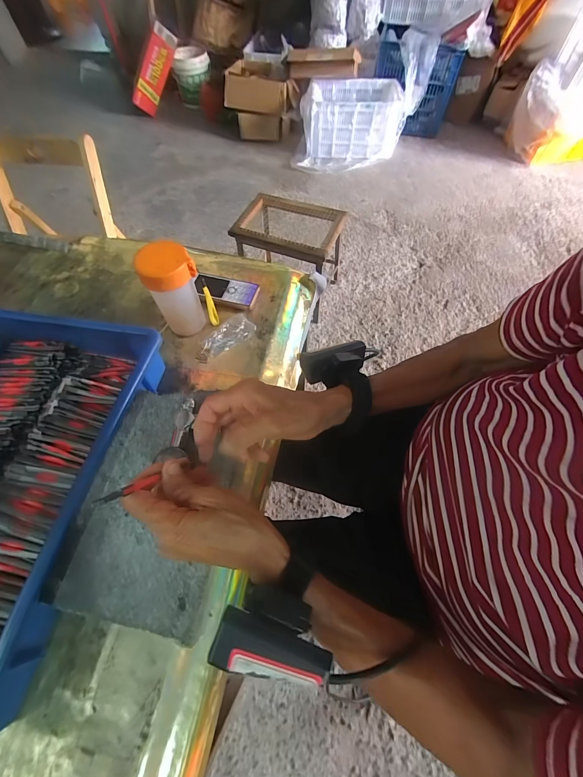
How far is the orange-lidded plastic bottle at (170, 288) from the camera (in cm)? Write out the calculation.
Opposite edges: (148, 243), (201, 331)
Physical span parallel to the image plane ≈ 15.1 cm
Span in pixels = √((201 - 148)² + (331 - 243)²) = 103 px
Focal length ≈ 300 px
Distance from the camera = focal length × physical span / span in pixels = 300 × 15.1 / 103 = 44.0 cm
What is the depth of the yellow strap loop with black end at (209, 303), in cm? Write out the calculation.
Opposite edges: (202, 279), (216, 326)
Physical span parallel to the image plane ≈ 7.6 cm
Span in pixels = √((216 - 202)² + (326 - 279)²) = 49 px
Distance from the camera = focal length × physical span / span in pixels = 300 × 7.6 / 49 = 46.5 cm
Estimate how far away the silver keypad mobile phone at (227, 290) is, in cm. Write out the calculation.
Opposite edges: (194, 283), (257, 295)
Physical span parallel to the image plane ≈ 11.2 cm
Span in pixels = √((257 - 194)² + (295 - 283)²) = 64 px
Distance from the camera = focal length × physical span / span in pixels = 300 × 11.2 / 64 = 52.5 cm
